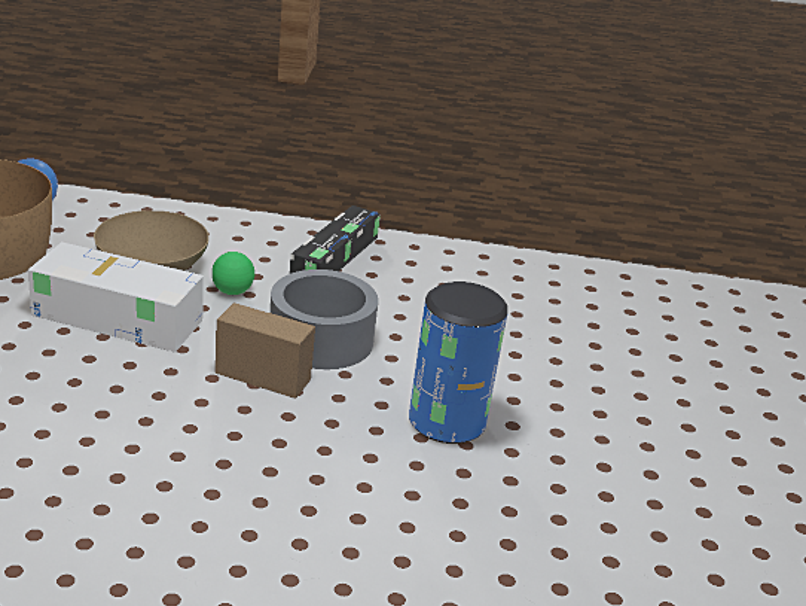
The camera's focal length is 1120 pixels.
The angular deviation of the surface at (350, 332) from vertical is 0°.
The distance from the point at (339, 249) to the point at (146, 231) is 20.3 centimeters.
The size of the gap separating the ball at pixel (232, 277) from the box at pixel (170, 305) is 4.2 centimeters.
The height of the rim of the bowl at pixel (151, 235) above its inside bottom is 3.0 centimeters.
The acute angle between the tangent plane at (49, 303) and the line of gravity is 0°.
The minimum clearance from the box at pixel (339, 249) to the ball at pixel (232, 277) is 4.3 centimeters.
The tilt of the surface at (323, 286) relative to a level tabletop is 90°.
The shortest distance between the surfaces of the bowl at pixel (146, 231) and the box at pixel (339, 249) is 8.3 centimeters.
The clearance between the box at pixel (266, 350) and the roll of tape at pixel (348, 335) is 1.7 centimeters.
